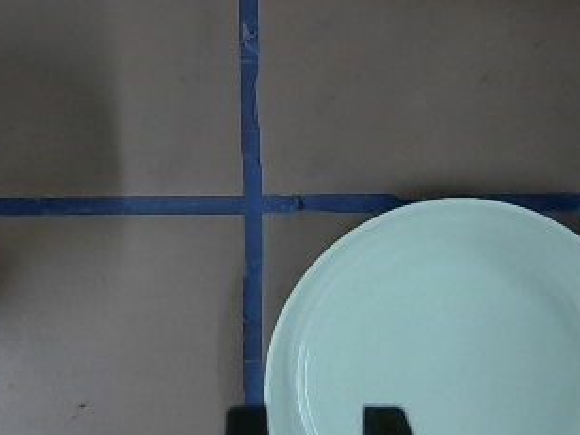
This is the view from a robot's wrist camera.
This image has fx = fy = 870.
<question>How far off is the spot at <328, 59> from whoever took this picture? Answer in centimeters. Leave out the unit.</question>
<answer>46.6</answer>
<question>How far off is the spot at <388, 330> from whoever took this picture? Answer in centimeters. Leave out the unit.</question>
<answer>47.5</answer>
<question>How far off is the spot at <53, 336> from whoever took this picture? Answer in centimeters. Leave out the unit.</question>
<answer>48.4</answer>
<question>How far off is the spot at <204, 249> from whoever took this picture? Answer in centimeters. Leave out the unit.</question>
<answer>47.9</answer>
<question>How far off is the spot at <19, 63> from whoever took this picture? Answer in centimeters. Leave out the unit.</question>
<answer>46.6</answer>
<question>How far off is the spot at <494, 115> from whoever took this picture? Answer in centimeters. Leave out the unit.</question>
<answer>47.0</answer>
